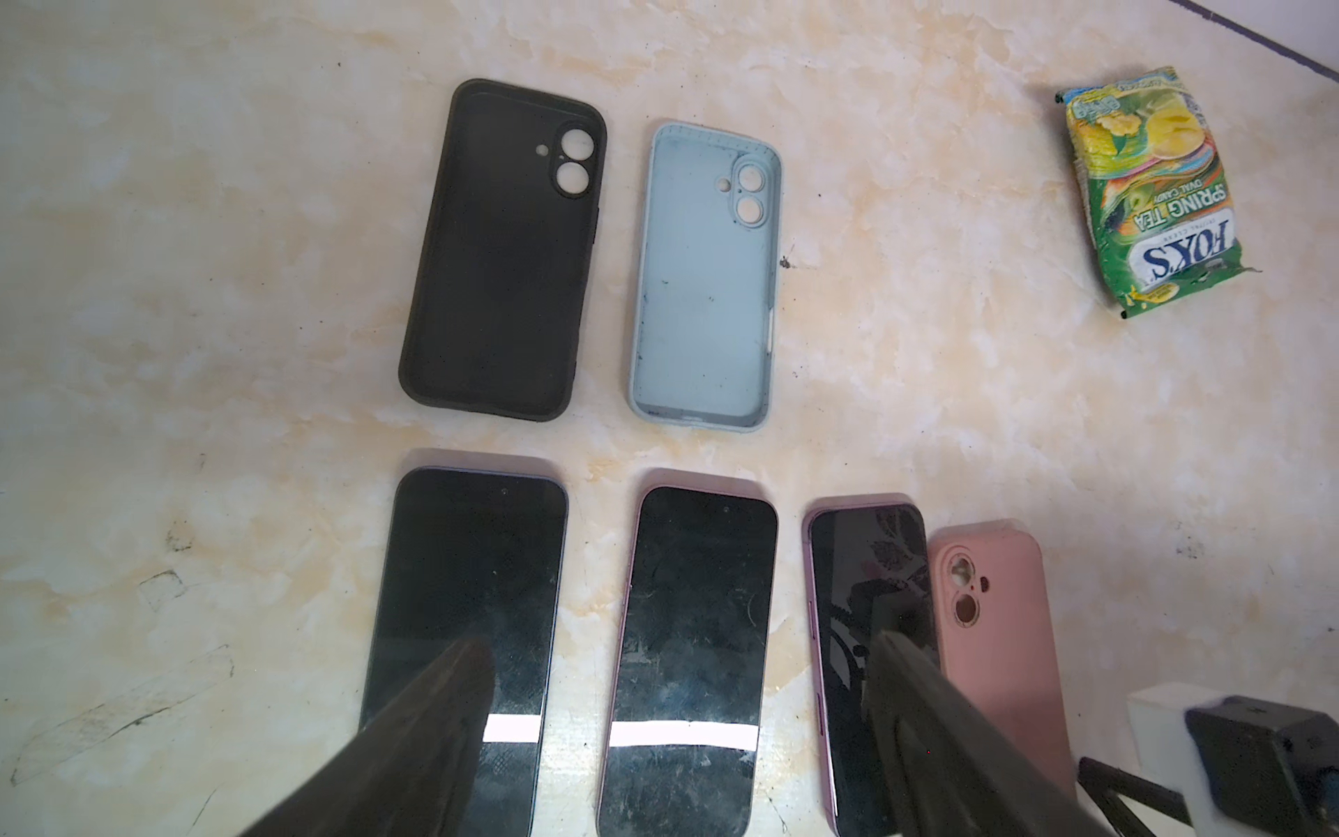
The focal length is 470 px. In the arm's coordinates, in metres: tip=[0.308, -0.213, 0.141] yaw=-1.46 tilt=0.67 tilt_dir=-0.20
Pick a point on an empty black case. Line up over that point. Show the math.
Empty black case: pixel (499, 253)
Spot straight below the gripper: (606, 562)
Error right in the picture ≈ -0.054 m
Error up in the picture ≈ 0.136 m
Picture right, in the arm's axes = (cos(yaw), sin(yaw)) = (cos(-1.46), sin(-1.46)) = (0.111, -0.994)
Picture up, in the arm's axes = (-sin(yaw), cos(yaw)) = (0.994, 0.111)
Move = error right × picture right + error up × picture up = -0.054 × (0.111, -0.994) + 0.136 × (0.994, 0.111) = (0.129, 0.069) m
Goal = tip + move = (0.308, -0.213) + (0.129, 0.069) = (0.437, -0.144) m
Length of the move = √(0.129² + 0.069²) = 0.146 m
Lined up before the move (within 0.02 m)? 0.146 ≥ 0.02, so no
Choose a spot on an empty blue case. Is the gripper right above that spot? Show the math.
Empty blue case: pixel (706, 283)
Spot straight below the gripper: (606, 562)
Error right in the picture ≈ 0.050 m
Error up in the picture ≈ 0.133 m
Picture right, in the arm's axes = (cos(yaw), sin(yaw)) = (cos(-1.46), sin(-1.46)) = (0.111, -0.994)
Picture up, in the arm's axes = (-sin(yaw), cos(yaw)) = (0.994, 0.111)
Move = error right × picture right + error up × picture up = 0.050 × (0.111, -0.994) + 0.133 × (0.994, 0.111) = (0.138, -0.035) m
Goal = tip + move = (0.308, -0.213) + (0.138, -0.035) = (0.446, -0.248) m
Length of the move = √(0.138² + (-0.035)²) = 0.142 m
Lined up (within 0.02 m)? 0.142 ≥ 0.02, so no
